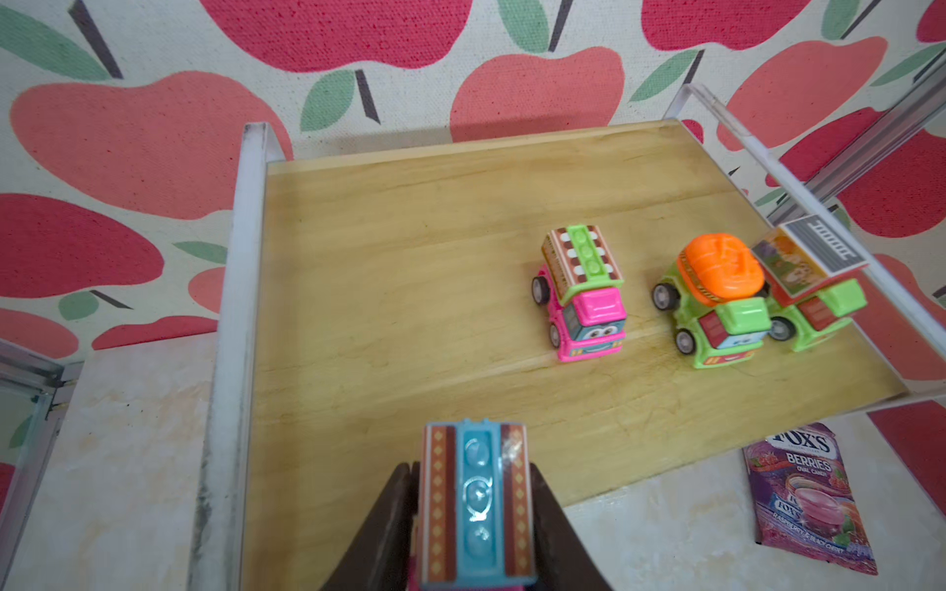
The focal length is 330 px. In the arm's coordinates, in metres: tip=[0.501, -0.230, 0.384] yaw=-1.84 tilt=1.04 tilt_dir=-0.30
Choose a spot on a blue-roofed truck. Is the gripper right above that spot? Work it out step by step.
Blue-roofed truck: at (476, 506)
Going straight down, the gripper lands at: (463, 480)
Error right in the image ≈ 0.002 m
Error up in the image ≈ -0.006 m
Image right, in the arm's axes = (cos(yaw), sin(yaw)) = (cos(-1.84), sin(-1.84)) = (-0.266, -0.964)
Image up, in the arm's axes = (-sin(yaw), cos(yaw)) = (0.964, -0.266)
Move = error right × image right + error up × image up = 0.002 × (-0.266, -0.964) + (-0.006) × (0.964, -0.266) = (-0.006, 0.000) m
Goal = tip + move = (0.501, -0.230) + (-0.006, 0.000) = (0.495, -0.230) m
Distance to move = √((-0.006)² + 0.000²) = 0.006 m
Lined up (within 0.02 m)? 0.006 < 0.02, so yes
